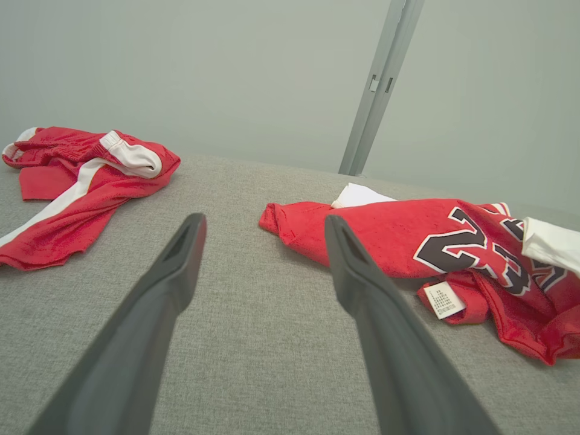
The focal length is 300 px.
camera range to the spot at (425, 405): 2.2 inches
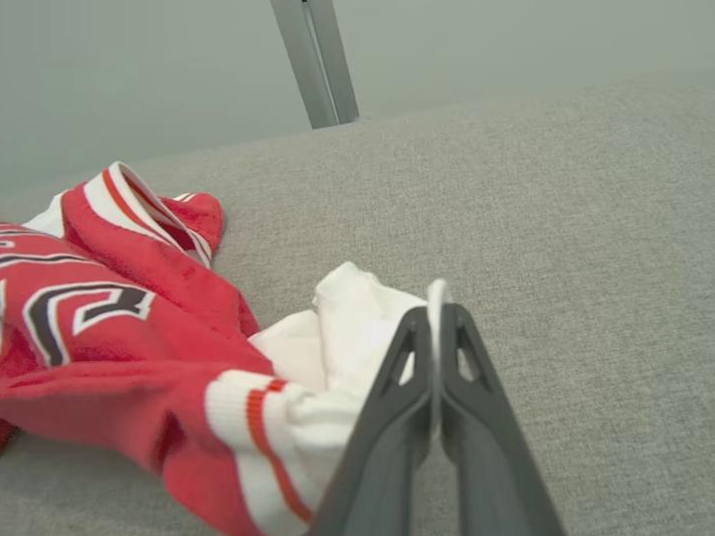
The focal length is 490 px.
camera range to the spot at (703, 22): 24.3 inches
